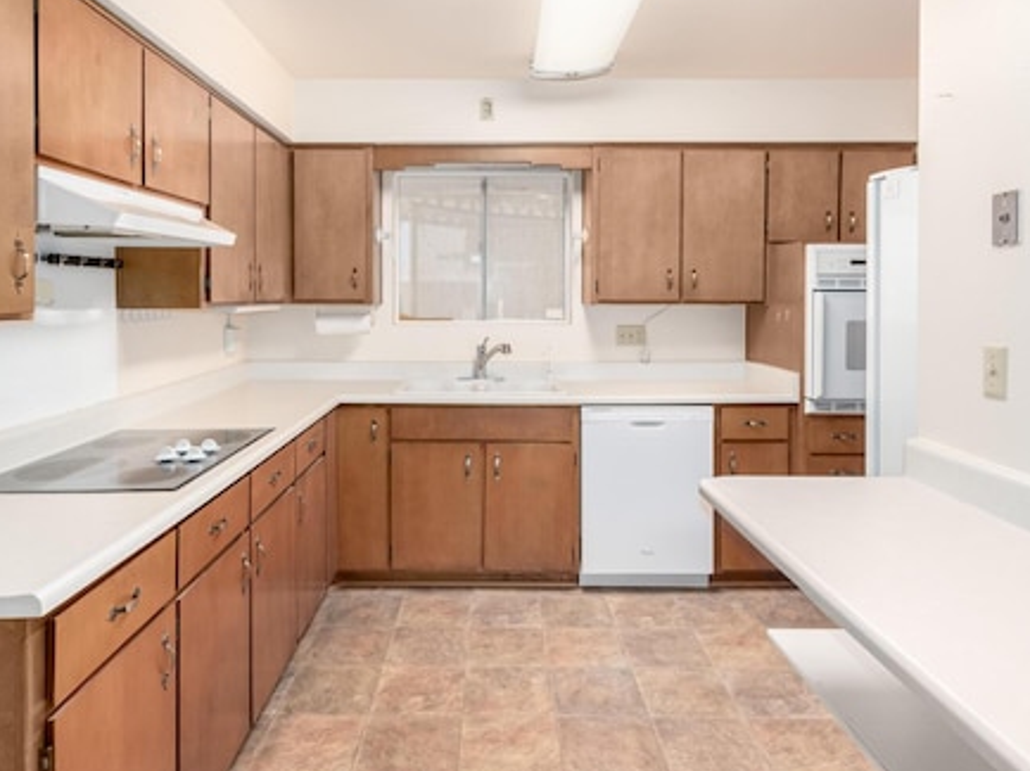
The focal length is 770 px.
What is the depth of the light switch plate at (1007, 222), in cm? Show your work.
Edge pixels: (1006, 190), (1005, 248)
Physical span ~ 12.4 cm
Span in pixels = sqrt((1006 - 1005)**2 + (248 - 190)**2) = 58 px
Distance = focal length * physical span / span in pixels = 770 * 12.4 / 58 = 164.6 cm
